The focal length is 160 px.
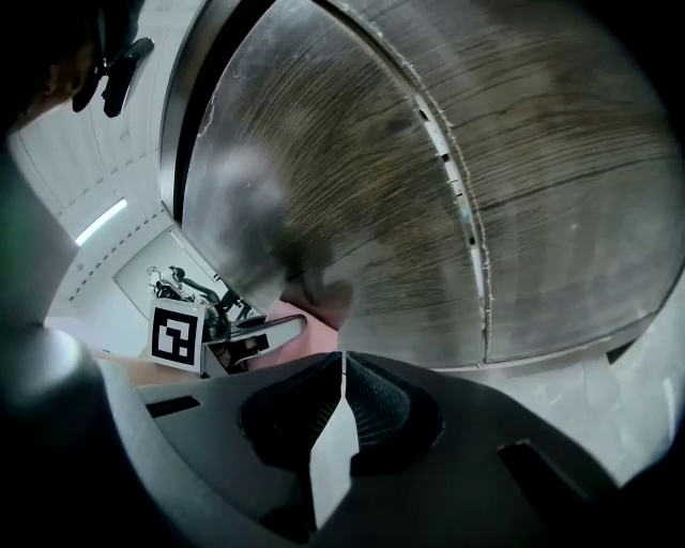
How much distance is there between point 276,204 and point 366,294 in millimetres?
122

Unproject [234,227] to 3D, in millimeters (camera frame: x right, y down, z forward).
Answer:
(-129, -54, 167)

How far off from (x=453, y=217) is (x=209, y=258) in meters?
0.36

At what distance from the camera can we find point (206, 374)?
12.7 centimetres

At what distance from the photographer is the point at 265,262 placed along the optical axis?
192 millimetres

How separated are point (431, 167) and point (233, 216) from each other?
7.50 inches

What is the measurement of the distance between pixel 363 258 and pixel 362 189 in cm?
5.7

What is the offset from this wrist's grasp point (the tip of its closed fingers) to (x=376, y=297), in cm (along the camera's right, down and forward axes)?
(4.0, -2.8, 5.8)

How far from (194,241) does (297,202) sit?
27.0cm

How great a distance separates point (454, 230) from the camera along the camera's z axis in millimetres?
94

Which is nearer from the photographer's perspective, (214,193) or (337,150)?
(337,150)

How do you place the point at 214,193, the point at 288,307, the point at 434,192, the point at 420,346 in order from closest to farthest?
1. the point at 434,192
2. the point at 214,193
3. the point at 420,346
4. the point at 288,307

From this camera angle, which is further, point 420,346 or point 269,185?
point 420,346

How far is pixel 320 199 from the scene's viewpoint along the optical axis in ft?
0.37

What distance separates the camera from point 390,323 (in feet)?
0.62

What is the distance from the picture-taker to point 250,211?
0.14 meters

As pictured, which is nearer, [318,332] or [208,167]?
[208,167]

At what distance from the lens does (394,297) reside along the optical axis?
15.6 centimetres

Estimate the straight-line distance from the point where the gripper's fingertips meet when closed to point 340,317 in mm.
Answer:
111

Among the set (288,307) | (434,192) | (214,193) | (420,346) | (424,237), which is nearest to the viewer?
(434,192)

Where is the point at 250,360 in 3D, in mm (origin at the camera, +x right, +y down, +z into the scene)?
(-128, 120, 189)

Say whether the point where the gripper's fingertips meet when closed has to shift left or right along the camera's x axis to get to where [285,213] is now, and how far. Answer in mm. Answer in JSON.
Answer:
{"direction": "left", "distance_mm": 44}

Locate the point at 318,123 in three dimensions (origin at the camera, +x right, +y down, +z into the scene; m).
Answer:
(-0.016, -0.090, 0.077)

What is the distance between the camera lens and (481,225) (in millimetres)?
84

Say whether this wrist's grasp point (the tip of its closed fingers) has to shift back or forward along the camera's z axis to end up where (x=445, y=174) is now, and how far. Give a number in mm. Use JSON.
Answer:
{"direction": "back", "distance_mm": 32}

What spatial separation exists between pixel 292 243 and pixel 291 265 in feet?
0.11

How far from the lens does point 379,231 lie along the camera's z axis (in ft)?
0.38
